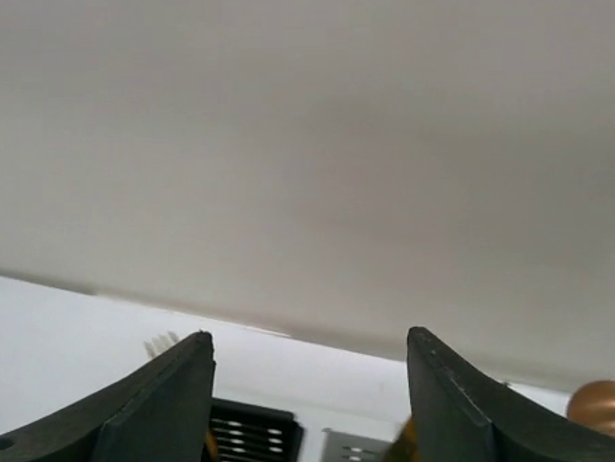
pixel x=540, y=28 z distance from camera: 33.8 cm
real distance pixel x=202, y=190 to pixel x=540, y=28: 29.0 cm
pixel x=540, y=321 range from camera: 48.3 cm
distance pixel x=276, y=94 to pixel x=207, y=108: 6.0 cm
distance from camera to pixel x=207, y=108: 43.0 cm
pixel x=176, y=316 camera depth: 58.2 cm
